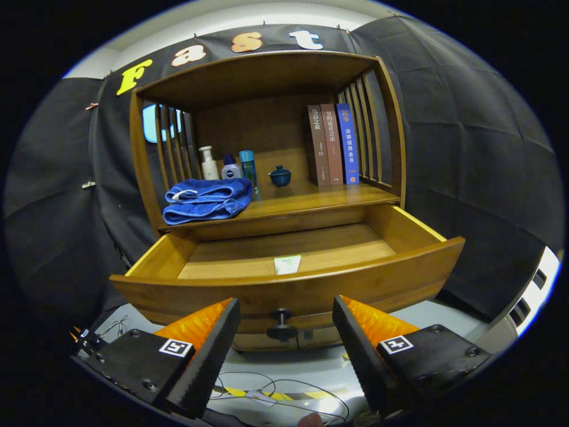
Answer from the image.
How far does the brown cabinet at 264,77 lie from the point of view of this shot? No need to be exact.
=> 38 centimetres
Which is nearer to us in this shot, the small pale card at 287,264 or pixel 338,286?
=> pixel 338,286
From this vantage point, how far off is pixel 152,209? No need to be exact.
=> 34 centimetres
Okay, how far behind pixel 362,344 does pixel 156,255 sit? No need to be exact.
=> 24 centimetres
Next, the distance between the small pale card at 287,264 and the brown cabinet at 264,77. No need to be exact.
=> 52 centimetres
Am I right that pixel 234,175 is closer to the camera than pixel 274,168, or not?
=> yes
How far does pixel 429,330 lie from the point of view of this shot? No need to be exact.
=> 6 centimetres
